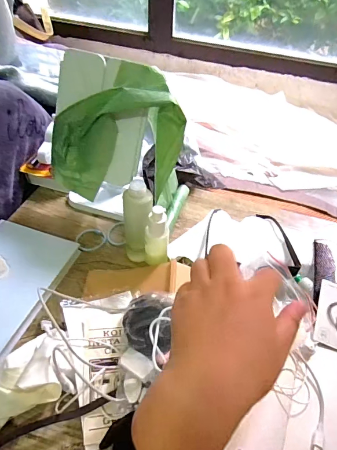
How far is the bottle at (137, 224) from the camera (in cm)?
48.0
